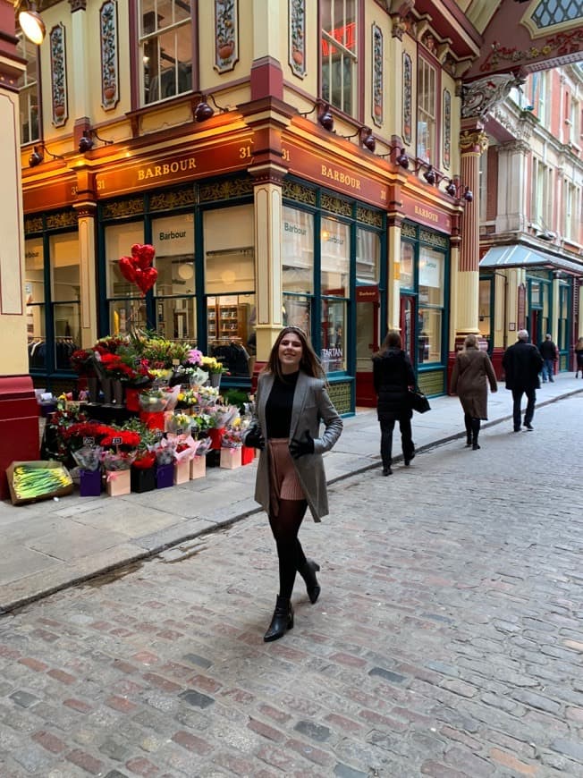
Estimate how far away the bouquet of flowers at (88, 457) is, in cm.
683.6
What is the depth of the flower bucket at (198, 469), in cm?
778.1
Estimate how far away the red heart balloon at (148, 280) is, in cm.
774.6
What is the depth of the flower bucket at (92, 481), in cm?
687.9
